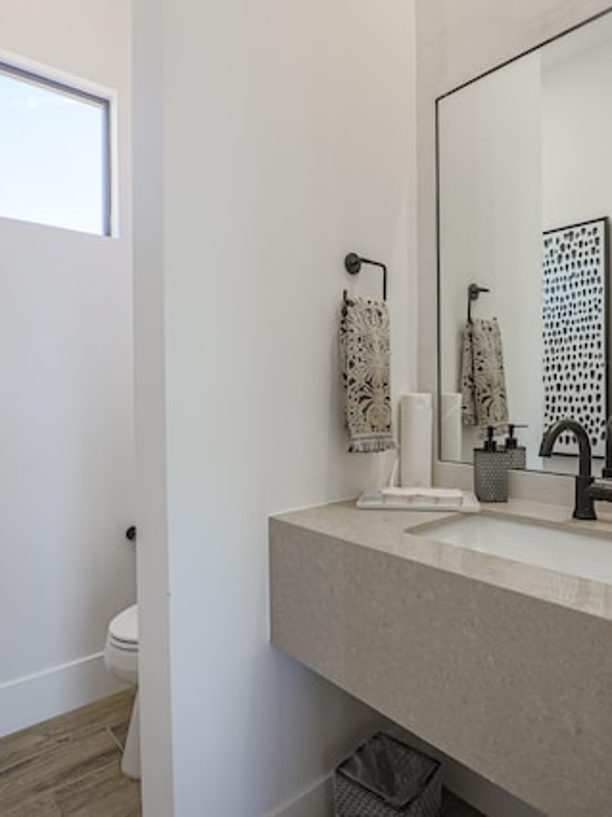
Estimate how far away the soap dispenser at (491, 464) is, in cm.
141.9
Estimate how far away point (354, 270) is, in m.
1.452
